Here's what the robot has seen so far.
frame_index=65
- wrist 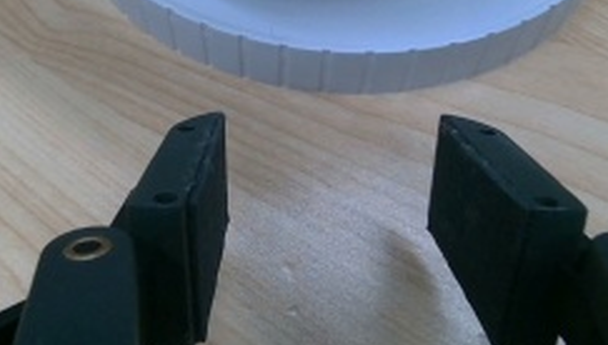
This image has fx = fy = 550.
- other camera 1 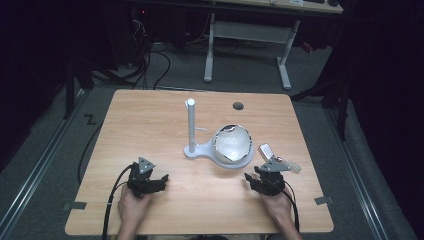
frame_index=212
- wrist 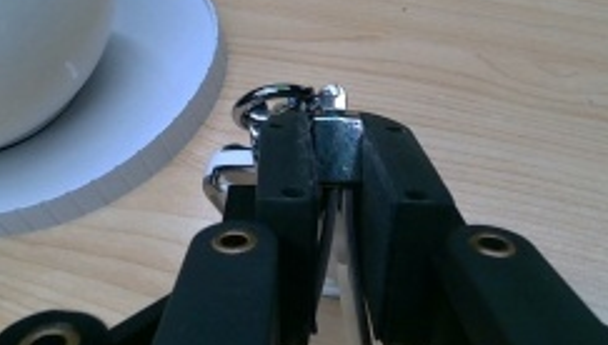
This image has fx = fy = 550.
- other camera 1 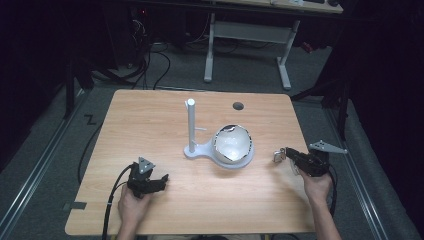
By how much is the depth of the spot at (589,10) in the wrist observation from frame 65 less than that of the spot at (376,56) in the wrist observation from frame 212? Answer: 8.8 cm.
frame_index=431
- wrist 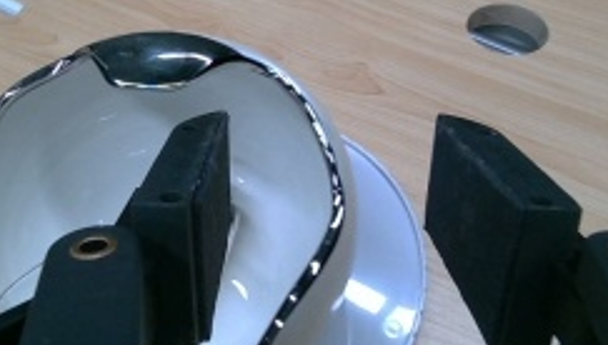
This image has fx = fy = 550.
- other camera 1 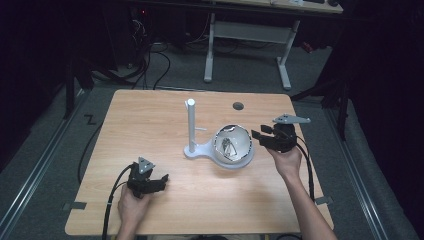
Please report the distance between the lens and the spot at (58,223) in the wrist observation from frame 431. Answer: Around 22.2 cm.
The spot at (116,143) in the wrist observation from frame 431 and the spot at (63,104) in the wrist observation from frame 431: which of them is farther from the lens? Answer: The spot at (116,143) in the wrist observation from frame 431.
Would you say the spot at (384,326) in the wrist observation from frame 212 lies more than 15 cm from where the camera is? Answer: No.
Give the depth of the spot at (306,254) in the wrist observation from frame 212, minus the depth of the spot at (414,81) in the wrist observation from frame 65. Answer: -5.6 cm.
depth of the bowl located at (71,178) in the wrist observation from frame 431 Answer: Around 22.3 cm.
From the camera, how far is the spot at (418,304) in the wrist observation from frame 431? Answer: Around 22.8 cm.
